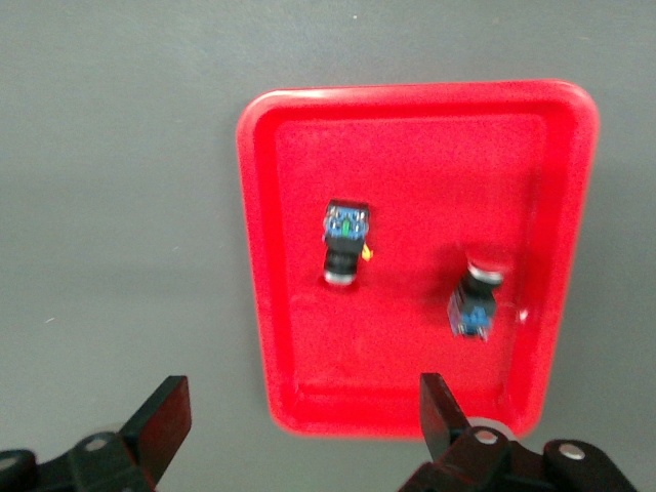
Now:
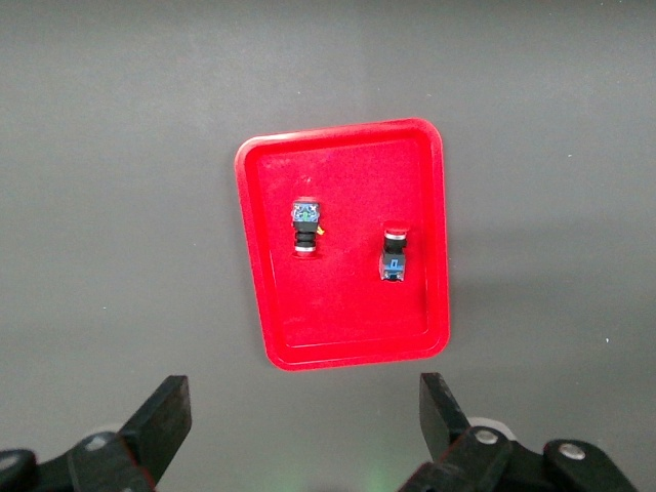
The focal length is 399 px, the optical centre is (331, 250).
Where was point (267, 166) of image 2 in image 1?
[290, 140]
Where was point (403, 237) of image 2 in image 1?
[497, 276]
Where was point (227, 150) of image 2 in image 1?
[227, 107]
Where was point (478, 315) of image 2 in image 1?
[585, 389]
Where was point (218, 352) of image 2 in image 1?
[204, 396]
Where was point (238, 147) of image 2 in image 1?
[245, 105]
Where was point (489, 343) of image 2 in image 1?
[593, 428]
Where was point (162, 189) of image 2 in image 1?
[125, 162]
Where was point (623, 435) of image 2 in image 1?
out of view
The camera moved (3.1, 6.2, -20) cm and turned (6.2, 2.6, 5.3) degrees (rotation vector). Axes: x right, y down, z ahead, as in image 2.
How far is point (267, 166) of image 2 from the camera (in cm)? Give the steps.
Match in image 1: (290, 140)
Lens distortion: small
With the camera's turn undone = (290, 140) rotated by (-6.2, -2.6, -5.3) degrees = (265, 190)
Disparity in y = 190 − 166 = 24 px
Pixels from centre = 190 − 250 = -60 px
Depth = (focal length × move down − pixels from centre × move ahead) ÷ disparity = (399 × 6.2 − (-60) × (-20)) ÷ 24 = (2473.8 − 1200) ÷ 24 = 1273.8 ÷ 24 = 53.1 cm
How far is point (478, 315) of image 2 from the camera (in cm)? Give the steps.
Match in image 1: (585, 389)
Lens distortion: small
With the camera's turn undone = (585, 389) rotated by (-6.2, -2.6, -5.3) degrees = (584, 411)
Disparity in x = 584 − 478 = 106 px
Pixels from centre = 584 − 331 = 253 px
Depth = (focal length × move right − pixels from centre × move ahead) ÷ disparity = (399 × 3.1 − 253 × (-20)) ÷ 106 = (1236.9 − (-5060)) ÷ 106 = 6296.9 ÷ 106 = 59.4 cm
